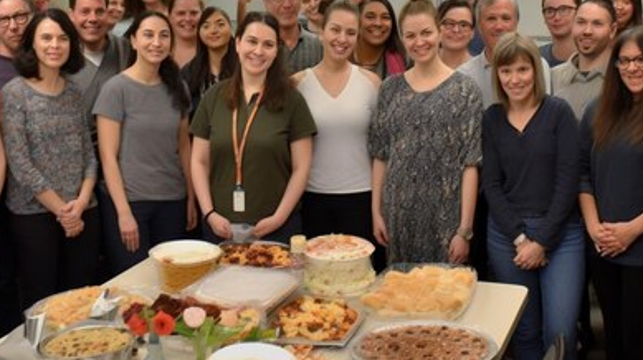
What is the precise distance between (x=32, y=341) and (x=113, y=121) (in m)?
1.40

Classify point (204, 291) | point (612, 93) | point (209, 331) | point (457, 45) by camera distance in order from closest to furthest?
1. point (209, 331)
2. point (204, 291)
3. point (612, 93)
4. point (457, 45)

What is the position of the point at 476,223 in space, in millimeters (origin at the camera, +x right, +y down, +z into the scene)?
(633, 178, 4040)

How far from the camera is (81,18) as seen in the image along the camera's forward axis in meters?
4.14

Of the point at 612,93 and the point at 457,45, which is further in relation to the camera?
the point at 457,45

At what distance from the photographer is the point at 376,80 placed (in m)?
3.91

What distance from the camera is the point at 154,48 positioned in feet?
12.3

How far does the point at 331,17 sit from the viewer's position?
3.73 metres

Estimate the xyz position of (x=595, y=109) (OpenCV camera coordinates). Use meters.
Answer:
(0.95, -0.24, 3.43)

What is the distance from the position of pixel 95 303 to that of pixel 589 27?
2.21 metres

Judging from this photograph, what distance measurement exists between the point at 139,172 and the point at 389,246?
1003mm

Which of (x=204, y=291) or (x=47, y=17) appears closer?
(x=204, y=291)

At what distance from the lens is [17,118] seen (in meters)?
3.59

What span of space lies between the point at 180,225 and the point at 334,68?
2.89ft

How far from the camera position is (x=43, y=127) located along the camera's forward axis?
143 inches

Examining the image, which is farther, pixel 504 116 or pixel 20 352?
pixel 504 116

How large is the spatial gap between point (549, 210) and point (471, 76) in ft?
2.59

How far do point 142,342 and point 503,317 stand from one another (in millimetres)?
1025

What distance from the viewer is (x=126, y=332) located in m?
2.44

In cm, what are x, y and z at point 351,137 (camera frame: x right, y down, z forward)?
(11, -16, 377)

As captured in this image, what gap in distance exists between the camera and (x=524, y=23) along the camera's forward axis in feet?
24.3

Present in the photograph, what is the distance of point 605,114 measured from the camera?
11.1 feet

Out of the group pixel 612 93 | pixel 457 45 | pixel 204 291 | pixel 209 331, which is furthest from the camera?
pixel 457 45
